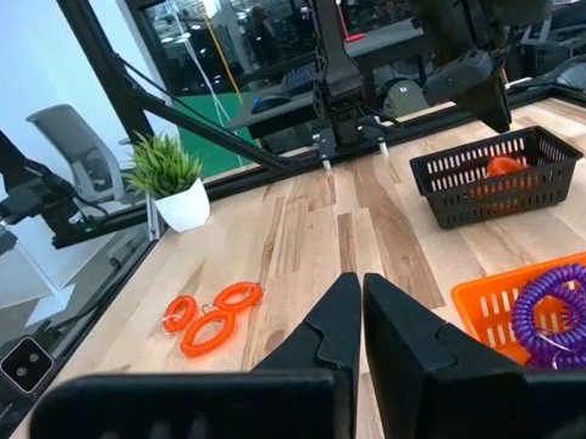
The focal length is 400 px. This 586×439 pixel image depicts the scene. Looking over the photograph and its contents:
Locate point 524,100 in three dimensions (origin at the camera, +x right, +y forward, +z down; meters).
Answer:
(0.421, 0.681, -0.217)

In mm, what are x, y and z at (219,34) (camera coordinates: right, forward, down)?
(-670, 3700, -1702)

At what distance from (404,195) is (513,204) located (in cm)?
16.0

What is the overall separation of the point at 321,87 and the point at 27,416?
579mm

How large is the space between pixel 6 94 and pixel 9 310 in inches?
62.78

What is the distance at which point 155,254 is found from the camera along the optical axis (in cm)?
65.0

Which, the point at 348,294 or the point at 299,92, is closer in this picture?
the point at 348,294

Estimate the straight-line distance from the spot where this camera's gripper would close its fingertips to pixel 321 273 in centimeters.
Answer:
32.8

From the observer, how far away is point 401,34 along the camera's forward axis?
1120 millimetres

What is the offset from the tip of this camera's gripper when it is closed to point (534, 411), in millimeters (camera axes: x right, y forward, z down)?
(1, -74, -1)

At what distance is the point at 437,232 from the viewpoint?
424mm

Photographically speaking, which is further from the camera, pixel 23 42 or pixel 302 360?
pixel 23 42

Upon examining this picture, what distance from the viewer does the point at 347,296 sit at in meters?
0.087

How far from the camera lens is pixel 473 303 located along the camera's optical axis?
0.250 meters

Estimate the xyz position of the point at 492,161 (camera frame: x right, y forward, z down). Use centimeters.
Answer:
(23.9, 45.4, -7.0)

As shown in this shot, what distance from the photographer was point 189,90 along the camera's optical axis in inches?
154.31

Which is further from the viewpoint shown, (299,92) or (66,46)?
(66,46)

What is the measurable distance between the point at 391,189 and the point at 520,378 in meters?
0.544

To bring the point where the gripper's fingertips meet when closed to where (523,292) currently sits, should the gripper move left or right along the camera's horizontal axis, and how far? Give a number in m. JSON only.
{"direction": "right", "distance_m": 0.121}

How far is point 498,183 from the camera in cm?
37.8

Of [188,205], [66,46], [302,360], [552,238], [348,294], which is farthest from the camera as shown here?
[66,46]

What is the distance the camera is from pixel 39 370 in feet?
1.401

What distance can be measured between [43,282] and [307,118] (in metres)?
2.876

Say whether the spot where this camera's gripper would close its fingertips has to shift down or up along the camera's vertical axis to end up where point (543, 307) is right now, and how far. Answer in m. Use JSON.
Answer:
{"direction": "down", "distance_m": 0.038}

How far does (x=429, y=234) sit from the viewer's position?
425 millimetres

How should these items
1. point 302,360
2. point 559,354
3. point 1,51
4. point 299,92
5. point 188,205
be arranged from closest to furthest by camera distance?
point 302,360, point 559,354, point 188,205, point 299,92, point 1,51

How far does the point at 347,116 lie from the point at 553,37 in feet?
11.166
